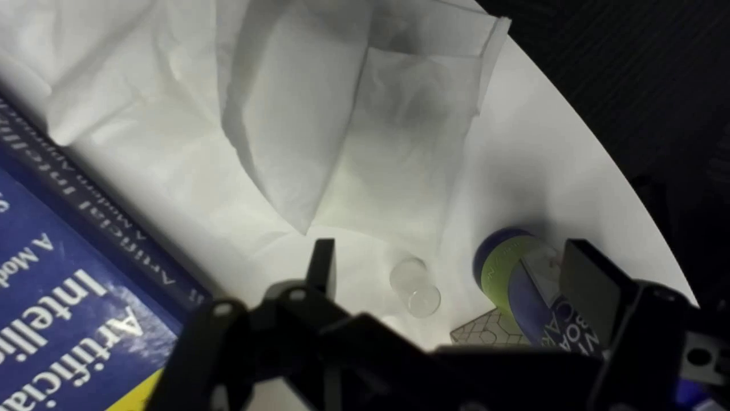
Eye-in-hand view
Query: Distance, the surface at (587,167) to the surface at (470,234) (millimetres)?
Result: 91
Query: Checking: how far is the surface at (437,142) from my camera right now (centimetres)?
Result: 18.6
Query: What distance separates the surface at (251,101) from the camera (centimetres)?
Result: 14.8
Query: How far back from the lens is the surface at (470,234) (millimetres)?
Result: 275
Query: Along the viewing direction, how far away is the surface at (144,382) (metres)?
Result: 0.206
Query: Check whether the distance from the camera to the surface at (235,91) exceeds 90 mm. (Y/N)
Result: Y
